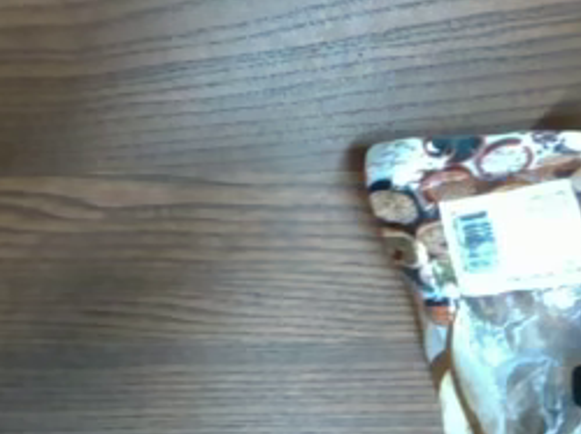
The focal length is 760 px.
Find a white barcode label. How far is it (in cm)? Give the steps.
Position in the image: (517, 230)
Opposite edges: (508, 192), (526, 287)
Apparent size = √((526 - 508)² + (287 - 192)²) = 97 px
Actual size ≈ 3.8 cm
Depth = focal length · actual size / apparent size = 760 · 3.8 / 97 = 29.8 cm
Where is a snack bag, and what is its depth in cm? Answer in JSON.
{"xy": [563, 230], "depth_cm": 29.2}
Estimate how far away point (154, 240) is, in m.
0.311
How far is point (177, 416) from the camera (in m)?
0.316
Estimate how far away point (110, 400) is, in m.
0.313
